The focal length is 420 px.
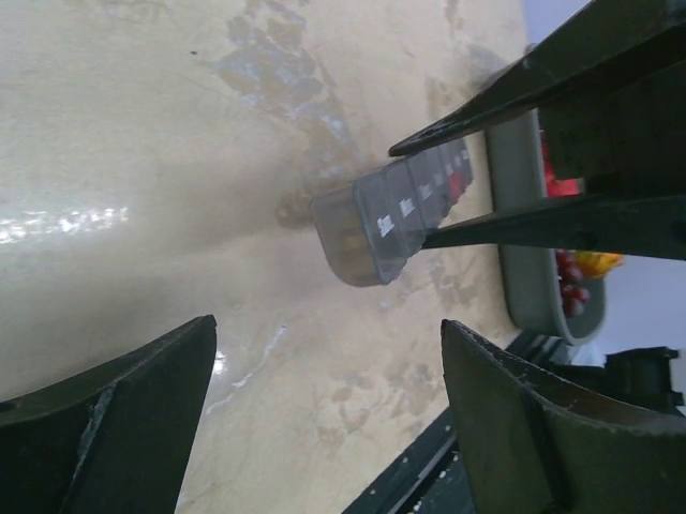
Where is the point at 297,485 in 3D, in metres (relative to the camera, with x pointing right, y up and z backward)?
(-0.029, -0.125, -0.231)

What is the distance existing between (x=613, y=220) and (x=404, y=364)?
0.666ft

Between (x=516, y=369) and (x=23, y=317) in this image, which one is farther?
(x=23, y=317)

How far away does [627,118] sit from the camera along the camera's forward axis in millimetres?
151

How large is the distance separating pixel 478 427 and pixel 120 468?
0.274 ft

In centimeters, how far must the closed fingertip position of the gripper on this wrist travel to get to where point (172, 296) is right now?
8.4

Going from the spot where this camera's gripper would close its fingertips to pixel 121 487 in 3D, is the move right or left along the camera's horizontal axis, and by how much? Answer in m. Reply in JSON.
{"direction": "left", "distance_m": 0.040}

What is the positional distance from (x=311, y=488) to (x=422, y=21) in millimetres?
411

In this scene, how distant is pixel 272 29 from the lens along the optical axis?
254 millimetres

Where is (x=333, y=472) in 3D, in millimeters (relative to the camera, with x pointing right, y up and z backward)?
(-10, -129, -252)

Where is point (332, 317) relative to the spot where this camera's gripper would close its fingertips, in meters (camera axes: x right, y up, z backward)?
(-0.003, -0.012, -0.118)

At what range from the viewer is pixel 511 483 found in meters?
0.09

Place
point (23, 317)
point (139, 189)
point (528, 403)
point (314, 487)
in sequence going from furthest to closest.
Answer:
1. point (314, 487)
2. point (139, 189)
3. point (23, 317)
4. point (528, 403)

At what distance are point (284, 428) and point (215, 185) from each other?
135 millimetres

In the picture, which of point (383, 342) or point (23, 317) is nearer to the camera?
point (23, 317)

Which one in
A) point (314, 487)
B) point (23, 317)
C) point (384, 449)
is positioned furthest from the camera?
point (384, 449)

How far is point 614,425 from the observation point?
61 mm

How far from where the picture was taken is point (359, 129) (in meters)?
0.31

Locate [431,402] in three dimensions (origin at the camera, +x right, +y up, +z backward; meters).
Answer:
(0.067, -0.116, -0.341)

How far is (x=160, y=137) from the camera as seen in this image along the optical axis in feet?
0.63

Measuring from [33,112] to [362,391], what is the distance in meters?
0.23

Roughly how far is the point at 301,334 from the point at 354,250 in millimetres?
109

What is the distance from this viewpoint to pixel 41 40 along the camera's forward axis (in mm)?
161

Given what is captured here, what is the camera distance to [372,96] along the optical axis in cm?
32.5

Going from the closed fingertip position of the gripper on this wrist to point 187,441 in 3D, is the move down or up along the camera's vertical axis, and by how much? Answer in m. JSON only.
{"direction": "down", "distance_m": 0.029}

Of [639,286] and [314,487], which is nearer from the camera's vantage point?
[314,487]

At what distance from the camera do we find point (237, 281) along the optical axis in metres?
0.22
